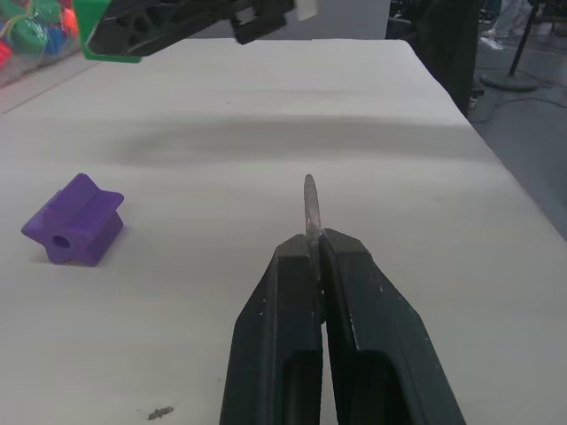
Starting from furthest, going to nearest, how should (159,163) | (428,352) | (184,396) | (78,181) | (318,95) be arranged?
(318,95) > (159,163) > (78,181) > (184,396) > (428,352)

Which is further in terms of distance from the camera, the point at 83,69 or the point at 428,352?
the point at 83,69

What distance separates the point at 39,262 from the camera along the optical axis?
16.2cm

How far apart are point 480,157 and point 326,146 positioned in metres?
0.103

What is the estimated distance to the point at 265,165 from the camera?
223 mm

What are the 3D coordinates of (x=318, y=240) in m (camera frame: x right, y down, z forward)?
(0.009, 0.007, 0.093)

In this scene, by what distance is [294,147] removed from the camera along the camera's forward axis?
242 mm

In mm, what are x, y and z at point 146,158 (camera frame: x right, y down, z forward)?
(-92, -36, 234)

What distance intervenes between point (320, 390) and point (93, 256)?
13.2cm

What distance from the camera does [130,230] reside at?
0.179 meters

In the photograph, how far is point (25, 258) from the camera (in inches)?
6.44

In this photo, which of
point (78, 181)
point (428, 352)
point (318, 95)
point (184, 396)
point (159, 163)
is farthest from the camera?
point (318, 95)

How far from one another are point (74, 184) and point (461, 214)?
0.621 ft

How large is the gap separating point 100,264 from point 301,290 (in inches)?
4.98

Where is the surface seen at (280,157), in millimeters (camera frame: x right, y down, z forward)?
(-2, -36, 232)

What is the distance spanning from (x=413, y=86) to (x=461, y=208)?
0.680 ft

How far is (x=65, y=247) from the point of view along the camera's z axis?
0.151 m

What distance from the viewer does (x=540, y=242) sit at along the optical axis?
0.166 meters

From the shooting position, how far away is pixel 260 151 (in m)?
0.237

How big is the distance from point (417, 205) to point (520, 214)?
0.174 feet

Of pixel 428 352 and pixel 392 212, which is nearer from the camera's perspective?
pixel 428 352

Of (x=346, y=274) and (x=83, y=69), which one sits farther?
(x=83, y=69)

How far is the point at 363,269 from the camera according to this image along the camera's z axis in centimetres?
7.4
